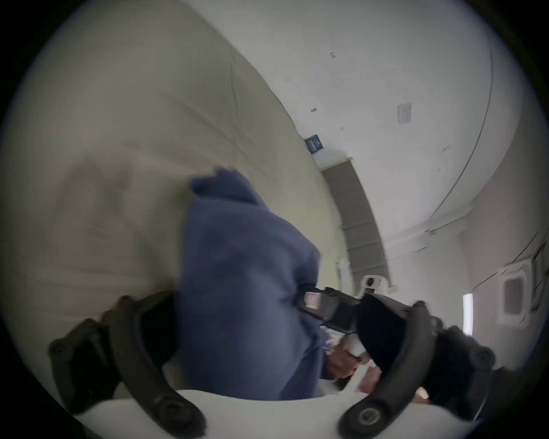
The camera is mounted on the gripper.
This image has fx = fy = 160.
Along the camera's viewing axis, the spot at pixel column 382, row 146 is 1.306 meters out.
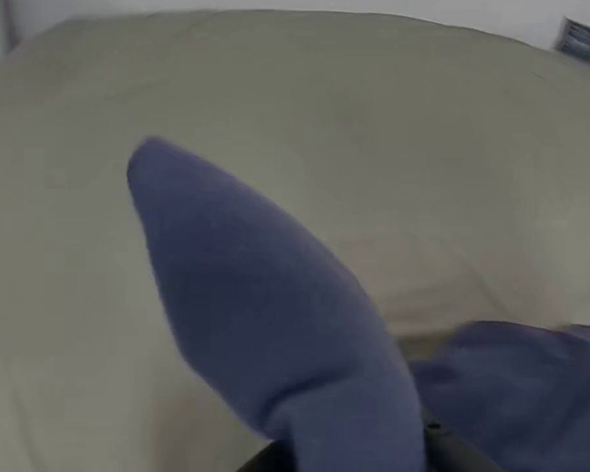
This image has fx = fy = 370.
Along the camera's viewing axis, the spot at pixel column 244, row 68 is 0.589 meters out.
